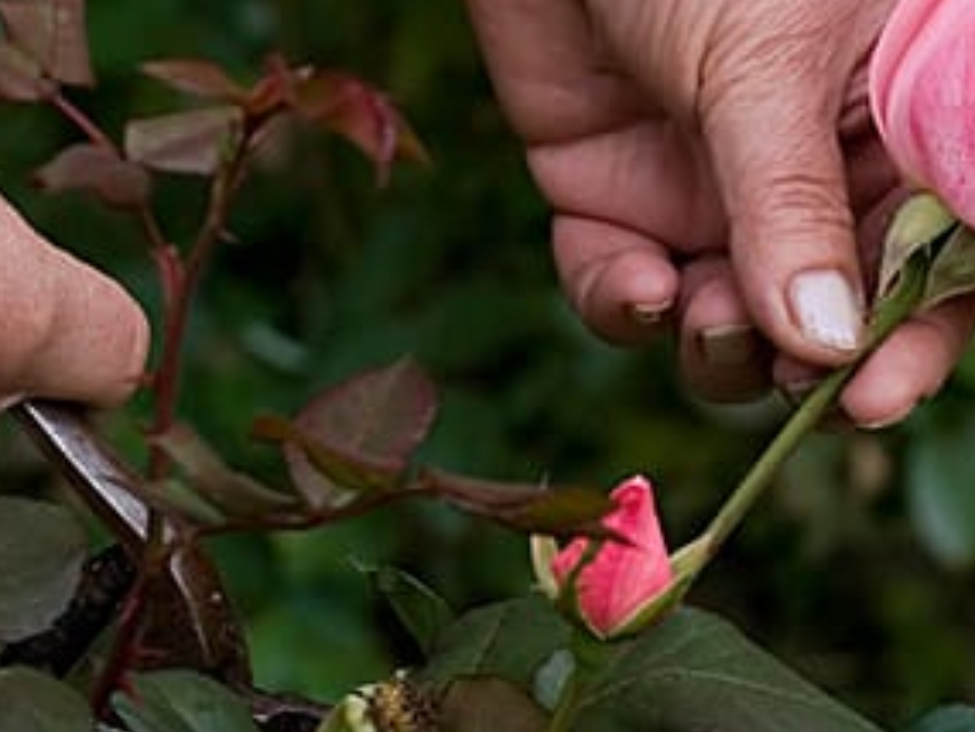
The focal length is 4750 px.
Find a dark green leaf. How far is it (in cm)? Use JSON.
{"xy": [716, 699], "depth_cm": 92.0}
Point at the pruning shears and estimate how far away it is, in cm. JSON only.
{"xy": [172, 641], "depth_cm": 100.8}
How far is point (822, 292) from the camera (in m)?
1.065
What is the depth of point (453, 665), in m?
0.946
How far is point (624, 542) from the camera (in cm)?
88.2
